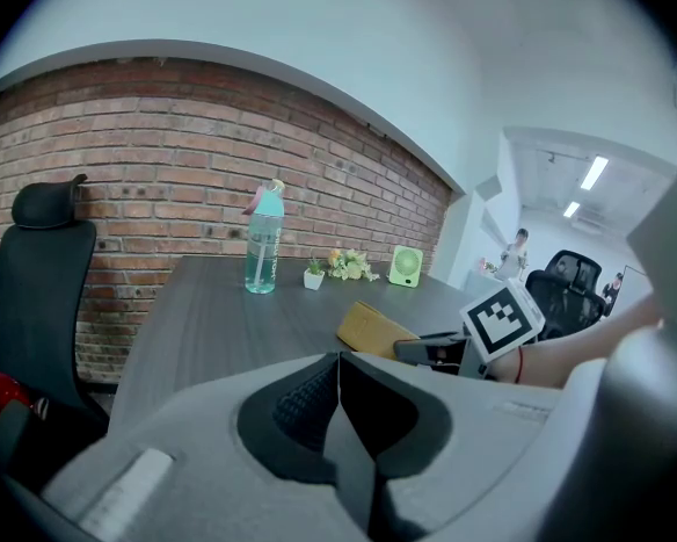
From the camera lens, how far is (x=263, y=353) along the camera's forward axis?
25.4 cm

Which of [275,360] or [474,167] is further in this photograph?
[474,167]

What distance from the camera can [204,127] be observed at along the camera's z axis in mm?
390

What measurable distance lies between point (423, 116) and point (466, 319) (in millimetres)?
1036

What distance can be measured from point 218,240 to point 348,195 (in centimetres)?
58.8

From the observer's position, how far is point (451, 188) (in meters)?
1.264

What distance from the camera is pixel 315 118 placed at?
56.8 centimetres

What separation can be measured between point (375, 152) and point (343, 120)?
0.227 meters

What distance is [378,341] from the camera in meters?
0.285

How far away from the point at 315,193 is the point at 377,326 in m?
0.613

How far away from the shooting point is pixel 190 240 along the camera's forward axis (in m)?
0.508

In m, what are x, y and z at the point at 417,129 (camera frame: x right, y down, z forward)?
(0.397, -0.709, 0.684)

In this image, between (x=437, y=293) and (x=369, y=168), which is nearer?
(x=437, y=293)

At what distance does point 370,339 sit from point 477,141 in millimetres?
1757

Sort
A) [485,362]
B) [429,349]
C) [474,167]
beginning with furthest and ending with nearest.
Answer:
1. [474,167]
2. [429,349]
3. [485,362]

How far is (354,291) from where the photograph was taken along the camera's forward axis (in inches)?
22.06

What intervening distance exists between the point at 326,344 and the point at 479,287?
211.3 centimetres

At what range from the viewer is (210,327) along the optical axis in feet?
0.872

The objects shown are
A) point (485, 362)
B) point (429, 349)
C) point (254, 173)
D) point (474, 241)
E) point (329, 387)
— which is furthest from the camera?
point (474, 241)

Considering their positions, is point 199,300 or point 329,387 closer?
point 329,387

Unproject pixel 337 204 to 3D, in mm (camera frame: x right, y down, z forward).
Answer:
(-3, -306, 777)

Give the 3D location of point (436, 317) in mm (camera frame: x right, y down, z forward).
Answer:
(302, 145, 492)

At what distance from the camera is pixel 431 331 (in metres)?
0.410
